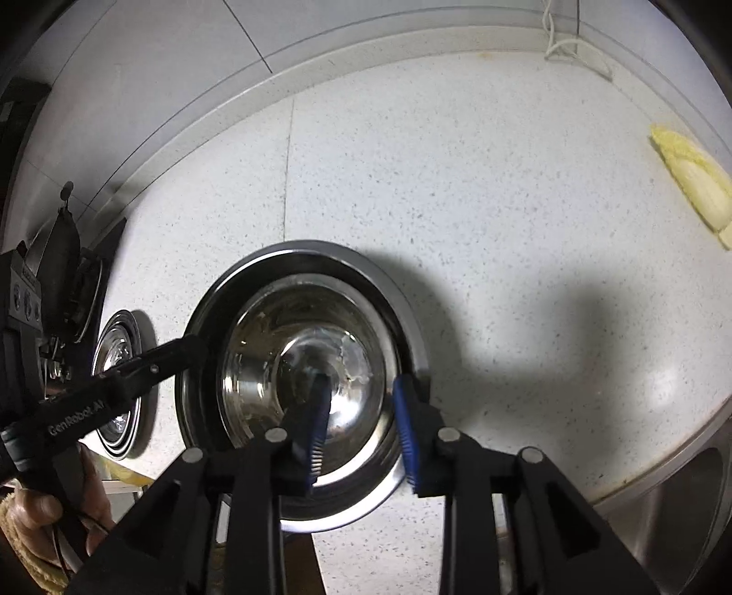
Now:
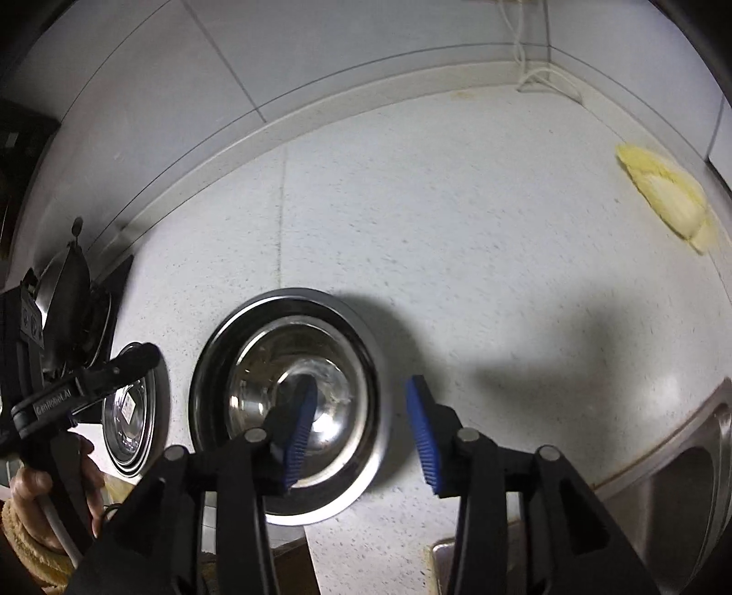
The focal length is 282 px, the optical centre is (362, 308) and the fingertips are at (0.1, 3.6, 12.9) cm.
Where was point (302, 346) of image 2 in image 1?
[311, 312]
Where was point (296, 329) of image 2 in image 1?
[304, 290]
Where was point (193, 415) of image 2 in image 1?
[181, 394]
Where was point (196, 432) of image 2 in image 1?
[183, 414]
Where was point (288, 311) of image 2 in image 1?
[295, 269]
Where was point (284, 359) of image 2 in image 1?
[287, 328]
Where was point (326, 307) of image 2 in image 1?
[344, 263]
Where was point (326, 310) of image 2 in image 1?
[344, 267]
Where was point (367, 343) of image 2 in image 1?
[396, 308]
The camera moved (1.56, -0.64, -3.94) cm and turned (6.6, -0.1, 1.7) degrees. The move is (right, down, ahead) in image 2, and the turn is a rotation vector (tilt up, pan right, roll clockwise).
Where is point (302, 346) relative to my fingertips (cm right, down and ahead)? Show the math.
Match in image 1: (311, 312)
Lens distortion: too large to triangulate
Estimated depth: about 22.3 cm
Right of the camera: about -4.9 cm
Down from the camera: about 3.1 cm
From the fingertips = (right, down, depth) - fingertips = (-4.9, 3.1, 22.3) - (0.1, 3.6, 12.9) = (-5.0, -0.5, 9.4) cm
Between the fingers? no
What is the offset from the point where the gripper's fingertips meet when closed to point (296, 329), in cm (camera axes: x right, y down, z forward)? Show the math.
Match in image 1: (304, 290)
Lens distortion: small
Corrected for the turn = (304, 290) rotated by (-6.6, 0.1, -1.7) degrees = (305, 324)
Shift in x = 305 - 296 = 9 px, too small to triangulate
Estimated depth: about 21.7 cm
Right of the camera = (x - centre x) * depth / focal length = (296 - 362) * 21.7 / 282 = -5.1 cm
Down from the camera = (y - centre y) * depth / focal length = (329 - 308) * 21.7 / 282 = 1.6 cm
From the fingertips = (right, down, depth) - fingertips = (-5.1, 1.6, 21.7) - (0.1, 3.6, 12.9) = (-5.2, -2.0, 8.8) cm
Between the fingers? no
